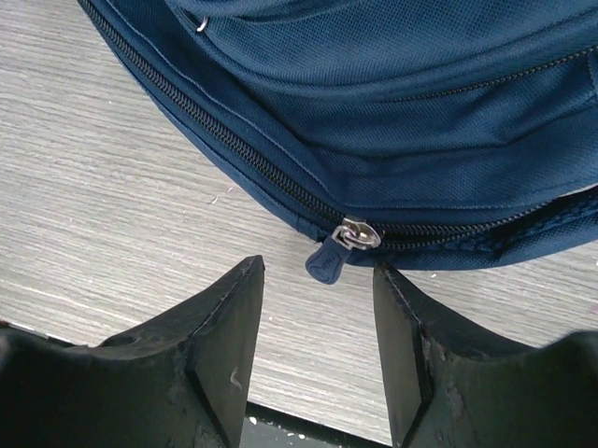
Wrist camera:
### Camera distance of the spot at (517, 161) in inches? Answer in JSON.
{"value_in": 4.4}

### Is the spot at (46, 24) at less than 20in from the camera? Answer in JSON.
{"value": true}

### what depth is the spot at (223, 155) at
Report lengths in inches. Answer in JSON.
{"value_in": 5.9}

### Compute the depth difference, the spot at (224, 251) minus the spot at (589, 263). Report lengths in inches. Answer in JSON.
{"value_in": 1.8}

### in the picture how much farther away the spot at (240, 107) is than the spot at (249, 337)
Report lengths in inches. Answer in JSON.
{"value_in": 0.9}

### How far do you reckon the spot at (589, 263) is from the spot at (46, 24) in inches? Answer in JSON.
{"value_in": 12.1}

